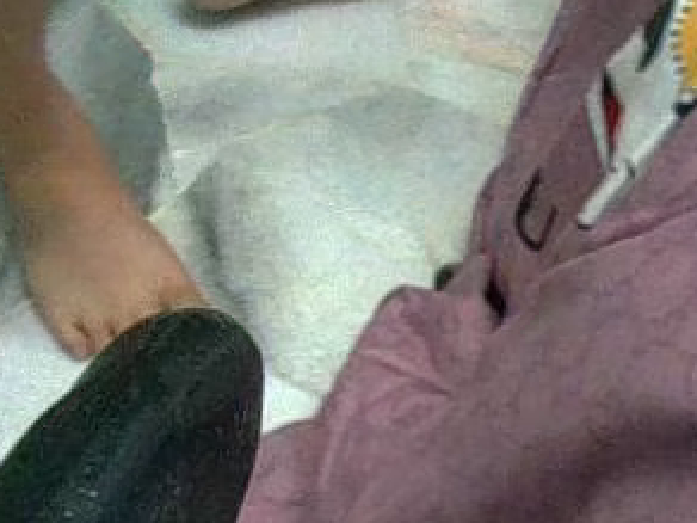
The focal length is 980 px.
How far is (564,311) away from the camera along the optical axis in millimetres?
260

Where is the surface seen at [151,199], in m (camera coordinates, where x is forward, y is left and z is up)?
(0.799, 0.150, 0.047)

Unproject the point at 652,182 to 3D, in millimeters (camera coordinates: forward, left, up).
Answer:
(288, -93, 24)

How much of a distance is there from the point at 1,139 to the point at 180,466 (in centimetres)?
60.4

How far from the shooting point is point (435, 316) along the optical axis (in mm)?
594

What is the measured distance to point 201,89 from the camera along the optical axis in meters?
0.872

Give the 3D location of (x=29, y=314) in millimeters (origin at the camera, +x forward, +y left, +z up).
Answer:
(733, 222, -39)

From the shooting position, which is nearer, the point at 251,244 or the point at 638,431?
the point at 638,431

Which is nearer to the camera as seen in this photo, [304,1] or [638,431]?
[638,431]

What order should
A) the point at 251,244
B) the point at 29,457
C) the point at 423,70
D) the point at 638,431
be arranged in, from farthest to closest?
the point at 423,70 → the point at 251,244 → the point at 638,431 → the point at 29,457

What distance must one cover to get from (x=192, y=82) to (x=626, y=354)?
27.99 inches

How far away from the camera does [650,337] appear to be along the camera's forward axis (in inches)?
8.22

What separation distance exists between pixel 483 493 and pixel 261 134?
602 mm

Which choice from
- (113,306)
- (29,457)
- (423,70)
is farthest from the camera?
(423,70)

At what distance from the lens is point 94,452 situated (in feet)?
0.237

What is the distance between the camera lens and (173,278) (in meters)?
0.694

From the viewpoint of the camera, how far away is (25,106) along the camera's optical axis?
627 millimetres

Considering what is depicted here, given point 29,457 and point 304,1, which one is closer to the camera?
point 29,457

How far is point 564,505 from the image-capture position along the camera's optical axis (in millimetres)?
233

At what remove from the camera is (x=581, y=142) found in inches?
17.79

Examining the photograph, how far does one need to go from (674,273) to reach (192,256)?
58.2 centimetres

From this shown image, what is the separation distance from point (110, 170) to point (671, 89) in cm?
46.0

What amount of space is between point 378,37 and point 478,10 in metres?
0.103
